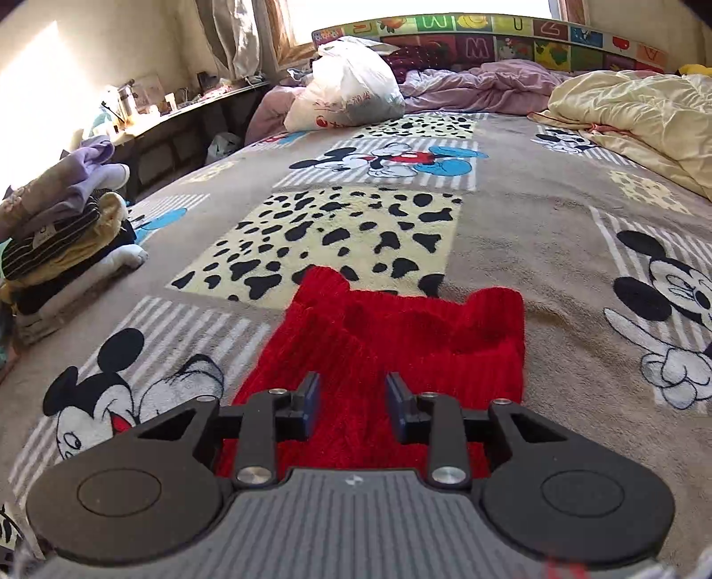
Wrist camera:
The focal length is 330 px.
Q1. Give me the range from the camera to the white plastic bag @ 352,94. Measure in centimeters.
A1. 80.3

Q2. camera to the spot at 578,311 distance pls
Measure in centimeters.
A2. 22.1

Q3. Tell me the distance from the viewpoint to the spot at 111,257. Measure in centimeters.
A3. 38.7

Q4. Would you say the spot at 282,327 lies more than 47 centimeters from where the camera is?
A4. No.

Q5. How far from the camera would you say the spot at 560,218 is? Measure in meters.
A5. 0.328

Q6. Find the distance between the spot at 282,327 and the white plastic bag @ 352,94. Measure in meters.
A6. 0.837

